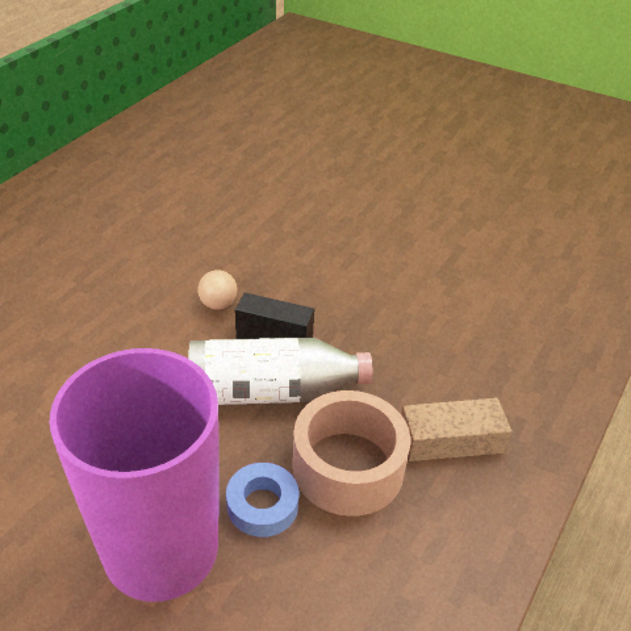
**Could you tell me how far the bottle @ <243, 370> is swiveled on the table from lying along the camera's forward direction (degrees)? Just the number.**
83

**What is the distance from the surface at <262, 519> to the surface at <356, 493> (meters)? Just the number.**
0.081

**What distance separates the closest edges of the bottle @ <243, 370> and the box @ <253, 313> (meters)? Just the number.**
0.015

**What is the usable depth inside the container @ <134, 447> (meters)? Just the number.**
0.172

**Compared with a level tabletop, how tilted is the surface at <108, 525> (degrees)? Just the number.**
87

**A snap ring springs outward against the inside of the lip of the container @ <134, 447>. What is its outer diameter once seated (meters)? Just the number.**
0.102

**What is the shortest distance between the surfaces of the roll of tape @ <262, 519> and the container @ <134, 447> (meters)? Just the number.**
0.014

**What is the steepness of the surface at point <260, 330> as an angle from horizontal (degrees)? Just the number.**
90

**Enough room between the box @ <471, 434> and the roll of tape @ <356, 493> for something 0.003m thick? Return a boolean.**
true

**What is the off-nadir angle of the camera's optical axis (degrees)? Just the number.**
47

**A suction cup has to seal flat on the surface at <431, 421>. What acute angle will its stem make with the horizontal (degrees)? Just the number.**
90

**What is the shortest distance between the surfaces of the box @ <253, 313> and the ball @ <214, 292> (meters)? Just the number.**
0.022

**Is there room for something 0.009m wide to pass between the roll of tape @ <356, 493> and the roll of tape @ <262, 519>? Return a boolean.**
false

